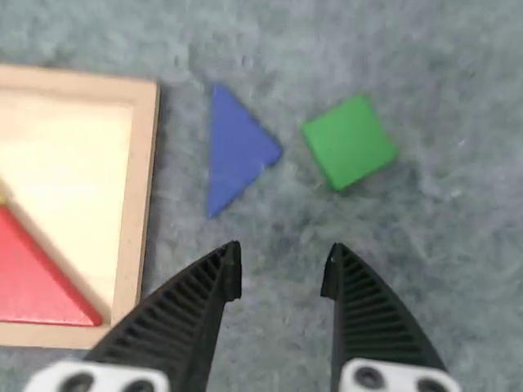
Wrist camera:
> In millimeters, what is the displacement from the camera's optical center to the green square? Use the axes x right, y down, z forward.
(45, -25, 181)
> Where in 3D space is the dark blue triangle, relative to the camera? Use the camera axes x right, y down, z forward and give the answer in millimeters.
(-11, -20, 177)
